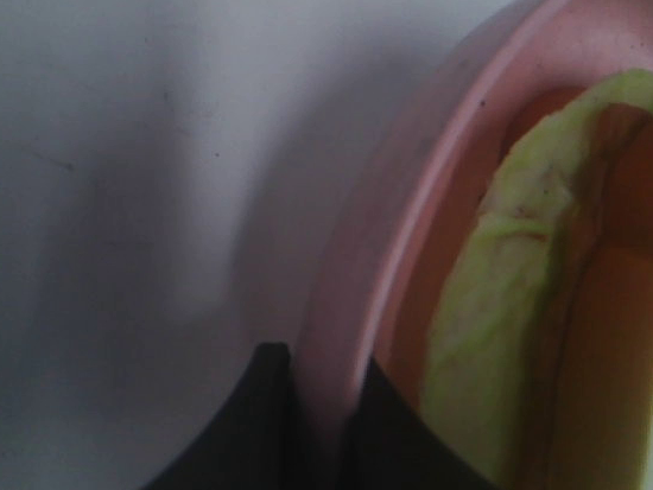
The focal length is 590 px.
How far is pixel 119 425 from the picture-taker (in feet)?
0.47

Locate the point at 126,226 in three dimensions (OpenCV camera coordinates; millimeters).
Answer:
(-49, -5, 144)

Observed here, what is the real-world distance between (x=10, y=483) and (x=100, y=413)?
0.89 inches

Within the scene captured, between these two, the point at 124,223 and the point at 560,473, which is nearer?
the point at 560,473

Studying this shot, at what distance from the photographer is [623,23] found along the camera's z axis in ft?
0.46

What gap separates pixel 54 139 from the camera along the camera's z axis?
13.2 centimetres

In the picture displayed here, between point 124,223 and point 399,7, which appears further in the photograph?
point 399,7

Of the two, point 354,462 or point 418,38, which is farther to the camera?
point 418,38

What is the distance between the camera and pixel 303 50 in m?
0.18

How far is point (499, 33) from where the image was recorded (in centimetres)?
10.0

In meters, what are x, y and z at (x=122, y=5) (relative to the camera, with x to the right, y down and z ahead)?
(-0.049, -0.058, 0.141)

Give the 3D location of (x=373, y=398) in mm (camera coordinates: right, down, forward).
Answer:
(7, 24, 93)

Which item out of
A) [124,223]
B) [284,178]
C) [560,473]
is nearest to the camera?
[560,473]

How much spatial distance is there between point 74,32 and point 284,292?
88 millimetres

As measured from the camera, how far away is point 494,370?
0.13 meters

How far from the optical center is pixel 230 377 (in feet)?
0.54

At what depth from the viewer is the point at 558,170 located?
5.04 inches

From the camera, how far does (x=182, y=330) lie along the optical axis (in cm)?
15.5

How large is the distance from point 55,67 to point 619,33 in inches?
5.13

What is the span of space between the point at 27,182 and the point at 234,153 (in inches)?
2.13

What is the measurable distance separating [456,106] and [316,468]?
0.192 ft

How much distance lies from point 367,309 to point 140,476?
0.309 ft

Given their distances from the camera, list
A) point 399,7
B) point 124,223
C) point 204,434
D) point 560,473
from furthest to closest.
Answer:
point 399,7 → point 124,223 → point 560,473 → point 204,434
